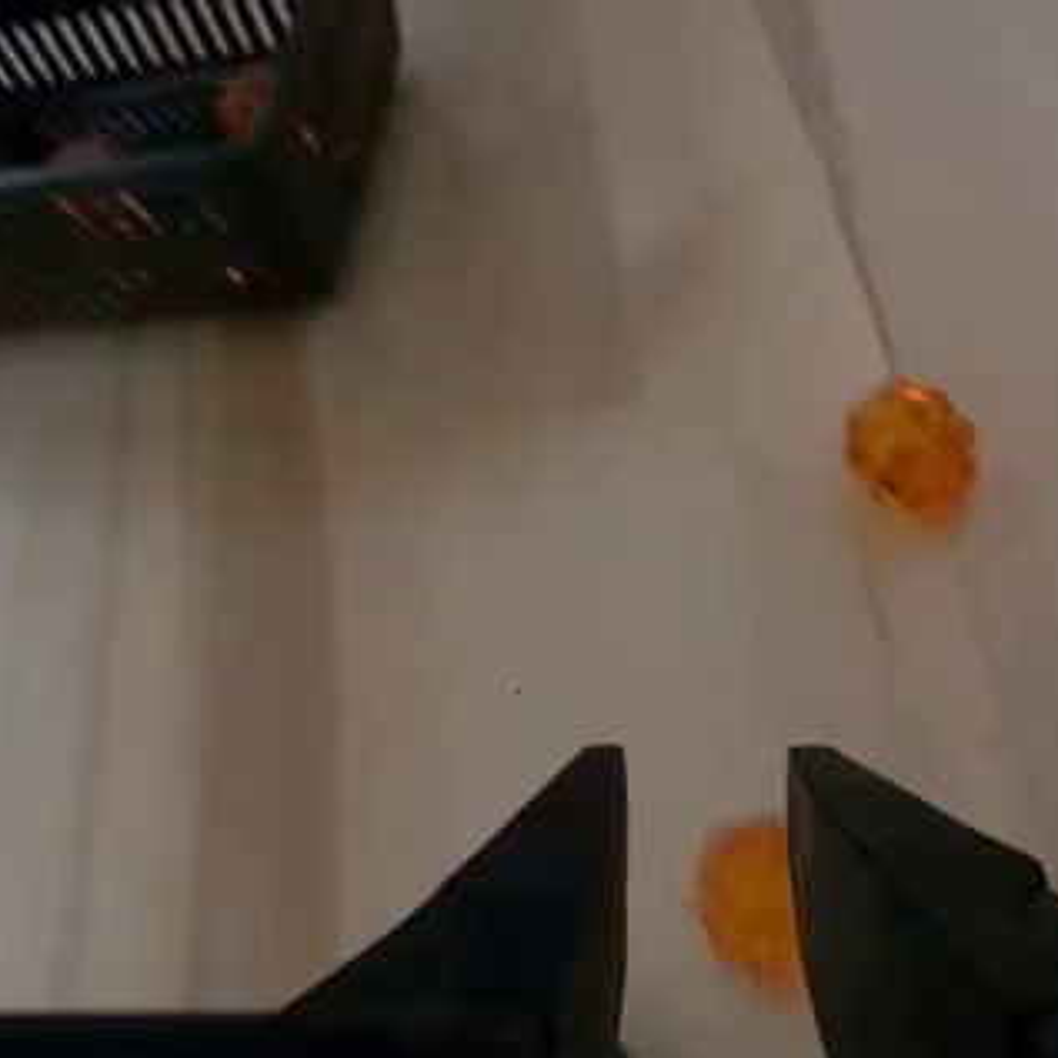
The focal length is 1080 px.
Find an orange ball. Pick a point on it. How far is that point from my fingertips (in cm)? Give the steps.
Where the fingertips would meet: pixel (734, 800), depth ≈ 11.0 cm
Orange ball: pixel (912, 435), depth ≈ 18.0 cm
Forward = object depth − fingertip depth = 18.0 − 11.0 = 7.0 cm
Right of the fingertips ≈ 3.6 cm
Down from the fingertips ≈ -4.8 cm
Straight-line distance = √(forward² + right² + down²) = √(7.0² + 3.6² + (-4.8)²) = 9.2 cm
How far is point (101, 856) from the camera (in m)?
0.191
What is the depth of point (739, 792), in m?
0.172
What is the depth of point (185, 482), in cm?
22.9
